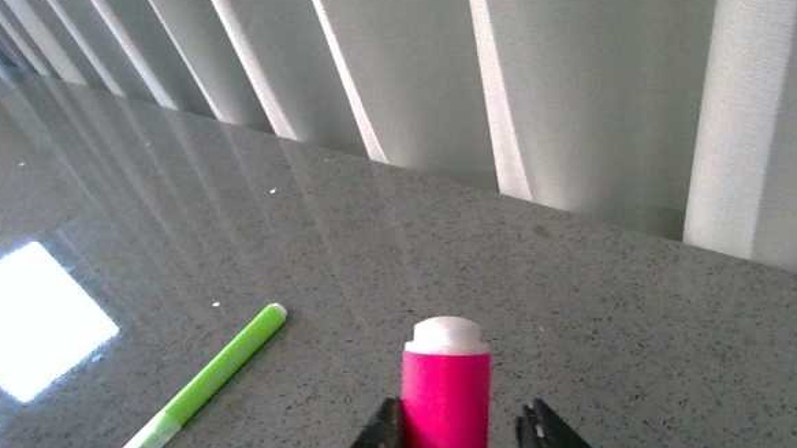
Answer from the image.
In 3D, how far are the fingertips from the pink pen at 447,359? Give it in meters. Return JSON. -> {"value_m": 0.017}
